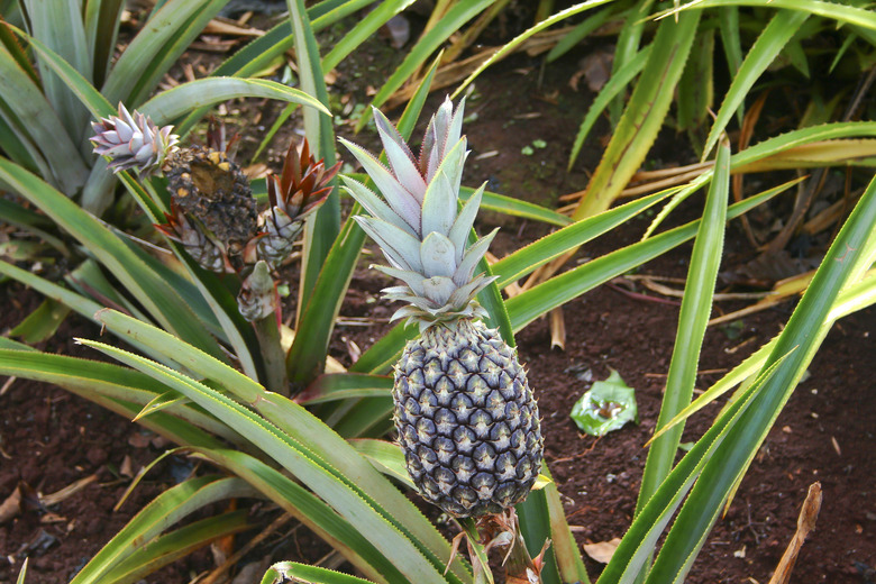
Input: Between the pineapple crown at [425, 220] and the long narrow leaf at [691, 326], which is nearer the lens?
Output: The pineapple crown is nearer.
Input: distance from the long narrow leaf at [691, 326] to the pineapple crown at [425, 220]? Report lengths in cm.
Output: About 26.8 centimetres apart.
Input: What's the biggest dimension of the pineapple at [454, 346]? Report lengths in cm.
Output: close to 26.9 centimetres
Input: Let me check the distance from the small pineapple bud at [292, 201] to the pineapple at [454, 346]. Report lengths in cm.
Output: 18.5 centimetres or so.
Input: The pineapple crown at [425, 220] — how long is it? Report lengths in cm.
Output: I'd guess 14.2 centimetres.
